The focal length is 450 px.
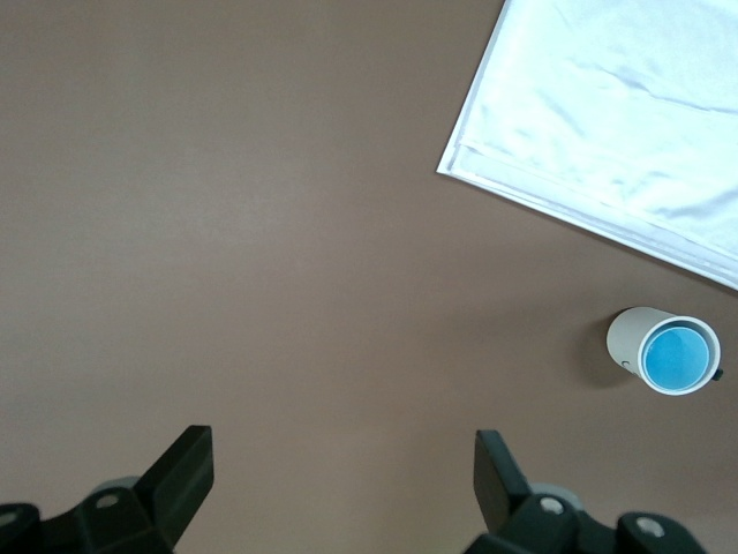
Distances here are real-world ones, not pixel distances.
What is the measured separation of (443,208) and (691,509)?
1.822 ft

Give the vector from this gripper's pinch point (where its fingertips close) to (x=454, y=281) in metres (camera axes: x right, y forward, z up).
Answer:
(0.120, 0.431, 0.063)

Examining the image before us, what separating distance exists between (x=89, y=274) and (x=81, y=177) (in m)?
0.13

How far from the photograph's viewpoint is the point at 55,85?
573 mm

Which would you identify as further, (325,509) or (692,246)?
(325,509)

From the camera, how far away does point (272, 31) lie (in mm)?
561

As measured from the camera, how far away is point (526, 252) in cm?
58.9

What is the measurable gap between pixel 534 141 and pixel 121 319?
23.56 inches

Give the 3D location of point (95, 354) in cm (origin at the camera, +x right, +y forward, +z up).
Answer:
(-38.6, 61.6, -10.1)

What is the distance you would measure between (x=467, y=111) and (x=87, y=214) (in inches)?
20.41

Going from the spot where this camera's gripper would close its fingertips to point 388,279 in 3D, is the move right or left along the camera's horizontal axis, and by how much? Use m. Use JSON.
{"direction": "right", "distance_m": 0.031}

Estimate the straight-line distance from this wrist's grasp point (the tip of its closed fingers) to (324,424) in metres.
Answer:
0.48

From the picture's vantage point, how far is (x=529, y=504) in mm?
106

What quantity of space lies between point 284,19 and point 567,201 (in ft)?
1.41

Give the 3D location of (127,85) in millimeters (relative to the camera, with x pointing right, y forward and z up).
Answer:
(-316, 571, 252)

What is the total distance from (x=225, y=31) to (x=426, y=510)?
0.70m

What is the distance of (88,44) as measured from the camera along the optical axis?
0.57 meters

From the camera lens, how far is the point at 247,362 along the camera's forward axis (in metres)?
0.61

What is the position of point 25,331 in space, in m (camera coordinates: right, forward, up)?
(-0.481, 0.614, -0.069)

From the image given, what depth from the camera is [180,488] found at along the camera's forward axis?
4.98 inches

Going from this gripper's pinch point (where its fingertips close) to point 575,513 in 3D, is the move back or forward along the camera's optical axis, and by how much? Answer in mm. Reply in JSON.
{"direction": "back", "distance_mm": 61}

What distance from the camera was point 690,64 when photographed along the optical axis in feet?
1.82

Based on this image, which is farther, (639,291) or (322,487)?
(322,487)

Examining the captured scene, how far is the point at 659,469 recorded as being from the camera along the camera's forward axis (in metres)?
0.62

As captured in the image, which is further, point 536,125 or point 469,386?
point 469,386
